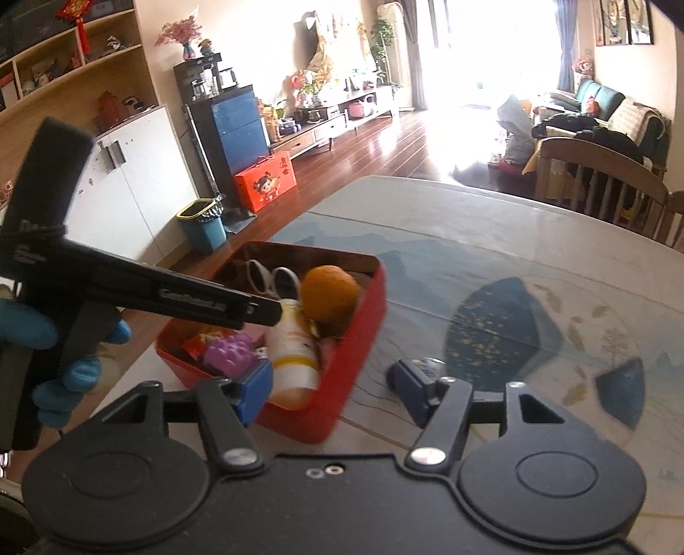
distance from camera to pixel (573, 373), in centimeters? Roughly 24.1 centimeters.
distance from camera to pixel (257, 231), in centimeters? Roughly 202.9 centimeters.
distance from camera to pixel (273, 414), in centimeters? Roughly 22.3 centimeters.
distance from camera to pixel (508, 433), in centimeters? Roughly 6.0 centimeters.
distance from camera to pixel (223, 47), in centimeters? Roughly 189.4 centimeters.
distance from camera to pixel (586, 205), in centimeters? Roughly 75.1 centimeters.
